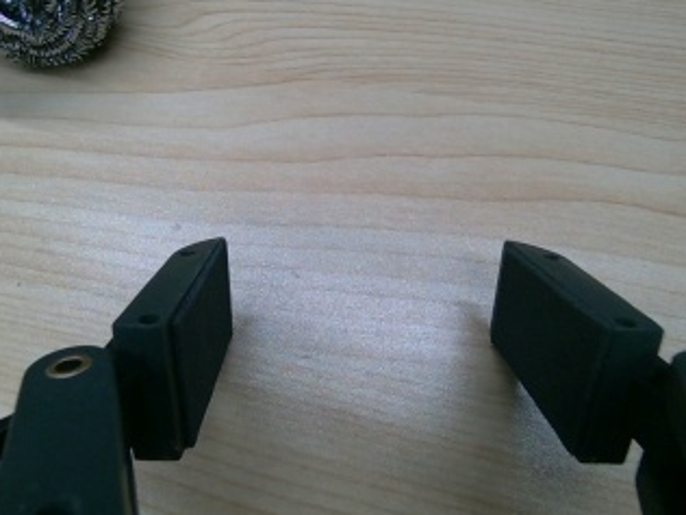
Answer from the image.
If you measured from the camera, would point column 265, row 466 or the scrubber located at column 29, row 24 be closer?
Point column 265, row 466, it seems.
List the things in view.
metal scrubber, two black gripper fingers, tabletop
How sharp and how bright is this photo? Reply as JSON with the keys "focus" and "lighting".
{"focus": "slightly soft and grainy", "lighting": "fairly even, with a pale sheen in the middle"}
quick q: point column 367, row 379 farther from cam than point column 602, row 374? (Y/N)
Y.
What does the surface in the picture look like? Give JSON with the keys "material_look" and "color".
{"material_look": "wood grain", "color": "light tan"}
dist point column 157, row 335 to the scrubber located at column 29, row 24, in m?
Around 0.109 m.
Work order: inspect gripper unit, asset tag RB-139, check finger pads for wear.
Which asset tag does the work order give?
The work order gives the asset tag RB-139.
